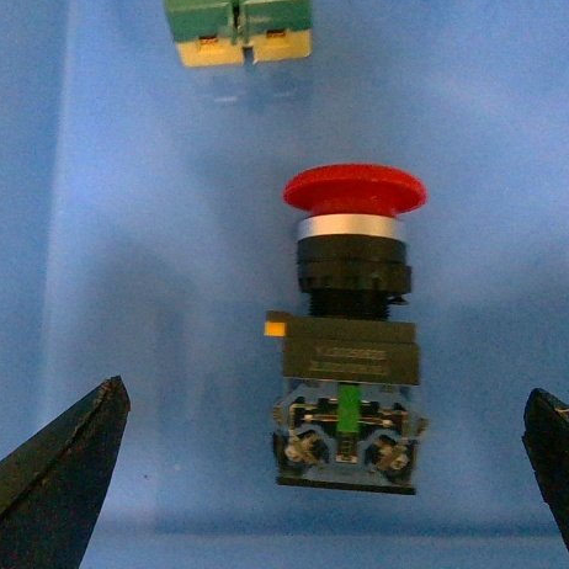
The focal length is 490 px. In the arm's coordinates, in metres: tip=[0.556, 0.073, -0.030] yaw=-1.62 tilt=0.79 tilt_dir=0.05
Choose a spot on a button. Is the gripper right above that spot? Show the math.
Button: pixel (350, 335)
Where the gripper would land: (315, 386)
Gap right in the picture ≈ 0.007 m
Gap up in the picture ≈ 0.012 m
Picture right, in the arm's axes = (cos(yaw), sin(yaw)) = (cos(-1.62), sin(-1.62)) = (-0.049, -0.999)
Picture up, in the arm's axes = (-sin(yaw), cos(yaw)) = (0.999, -0.049)
Move = gap right × picture right + gap up × picture up = 0.007 × (-0.049, -0.999) + 0.012 × (0.999, -0.049) = (0.012, -0.008) m
Target = tip + move = (0.556, 0.073) + (0.012, -0.008) = (0.568, 0.065) m
Distance to move = √(0.012² + (-0.008)²) = 0.014 m
Lined up (within 0.02 m)? 0.014 < 0.02, so yes
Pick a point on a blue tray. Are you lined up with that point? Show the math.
Blue tray: pixel (28, 287)
Where the gripper would land: (315, 386)
Gap right in the picture ≈ -0.087 m
Gap up in the picture ≈ 0.029 m
Picture right, in the arm's axes = (cos(yaw), sin(yaw)) = (cos(-1.62), sin(-1.62)) = (-0.049, -0.999)
Picture up, in the arm's axes = (-sin(yaw), cos(yaw)) = (0.999, -0.049)
Move = gap right × picture right + gap up × picture up = -0.087 × (-0.049, -0.999) + 0.029 × (0.999, -0.049) = (0.033, 0.085) m
Target = tip + move = (0.556, 0.073) + (0.033, 0.085) = (0.589, 0.158) m
Distance to move = √(0.033² + 0.085²) = 0.091 m
Lined up (within 0.02 m)? 0.091 ≥ 0.02, so no
